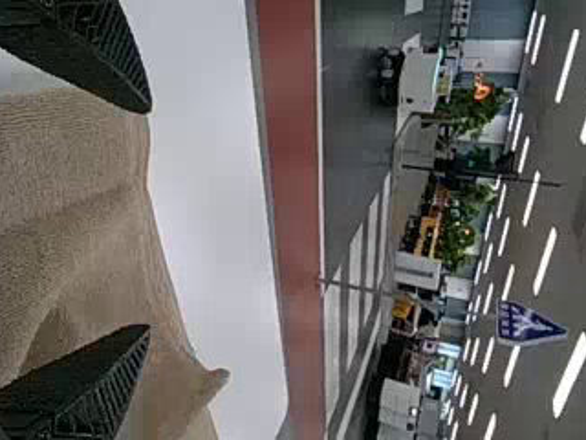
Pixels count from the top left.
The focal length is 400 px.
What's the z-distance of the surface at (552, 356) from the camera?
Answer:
about 493 centimetres
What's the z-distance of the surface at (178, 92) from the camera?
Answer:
about 37 centimetres
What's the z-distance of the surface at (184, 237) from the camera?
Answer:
about 41 centimetres
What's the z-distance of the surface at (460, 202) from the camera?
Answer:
about 1202 centimetres
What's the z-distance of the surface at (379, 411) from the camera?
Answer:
about 745 centimetres
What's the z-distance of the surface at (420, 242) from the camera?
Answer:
about 846 centimetres
